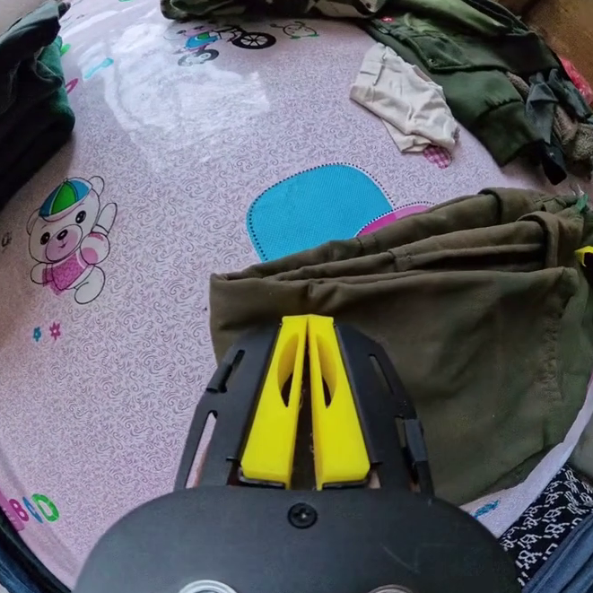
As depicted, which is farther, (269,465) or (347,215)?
(347,215)

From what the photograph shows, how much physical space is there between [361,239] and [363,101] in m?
0.180

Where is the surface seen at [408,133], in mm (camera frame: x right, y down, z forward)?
(125, -186, 238)

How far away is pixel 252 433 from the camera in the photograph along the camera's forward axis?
67 millimetres

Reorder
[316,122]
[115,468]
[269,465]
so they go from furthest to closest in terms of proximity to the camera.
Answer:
[316,122] > [115,468] > [269,465]

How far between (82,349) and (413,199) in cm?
35.1

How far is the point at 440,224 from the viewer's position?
0.212m

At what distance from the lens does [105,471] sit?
164 millimetres

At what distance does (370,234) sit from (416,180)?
10.2 centimetres

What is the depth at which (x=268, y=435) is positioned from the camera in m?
0.067

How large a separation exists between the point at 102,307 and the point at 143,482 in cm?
16.9

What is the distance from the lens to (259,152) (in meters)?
0.220

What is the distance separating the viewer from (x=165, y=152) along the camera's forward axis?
0.684 ft

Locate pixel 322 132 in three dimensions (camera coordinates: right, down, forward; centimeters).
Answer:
(2.7, -16.9, 23.1)

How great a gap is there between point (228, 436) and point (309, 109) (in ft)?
0.975

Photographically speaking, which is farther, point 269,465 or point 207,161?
point 207,161

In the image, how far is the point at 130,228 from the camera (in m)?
0.196

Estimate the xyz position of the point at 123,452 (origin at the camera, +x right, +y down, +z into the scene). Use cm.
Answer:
(-16.2, 14.0, 17.1)

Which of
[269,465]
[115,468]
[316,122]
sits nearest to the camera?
[269,465]

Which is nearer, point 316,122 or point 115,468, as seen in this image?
point 115,468

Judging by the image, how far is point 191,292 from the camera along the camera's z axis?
0.646 feet

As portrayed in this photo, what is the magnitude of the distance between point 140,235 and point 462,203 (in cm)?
30.8

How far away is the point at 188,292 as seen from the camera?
7.74 inches
